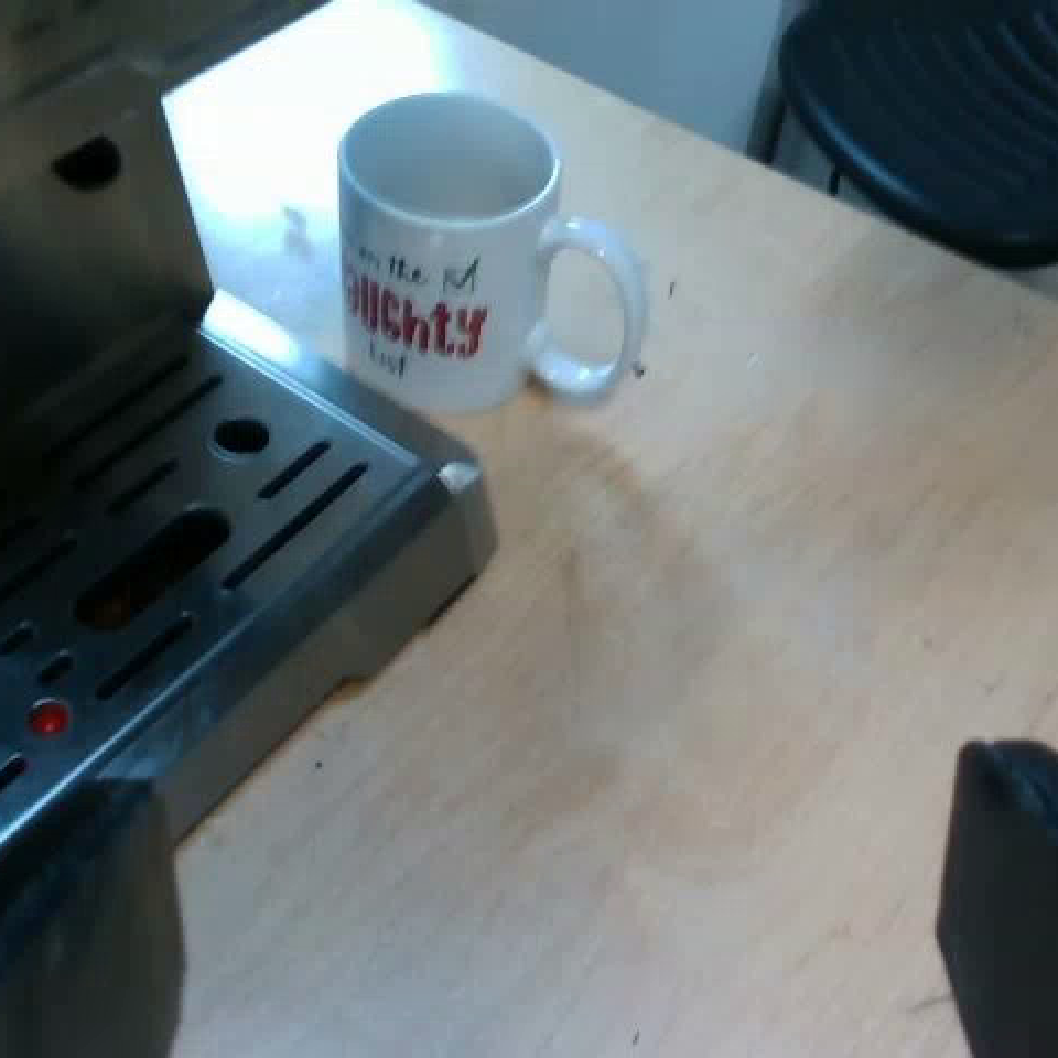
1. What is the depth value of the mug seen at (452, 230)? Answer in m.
0.456 m
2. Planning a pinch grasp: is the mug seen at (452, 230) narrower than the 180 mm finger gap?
yes
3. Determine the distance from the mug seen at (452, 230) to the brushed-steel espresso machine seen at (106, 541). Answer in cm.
15.6 cm
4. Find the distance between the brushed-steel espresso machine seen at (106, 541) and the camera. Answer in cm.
40.3 cm
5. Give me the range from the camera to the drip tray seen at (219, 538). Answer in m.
0.417 m
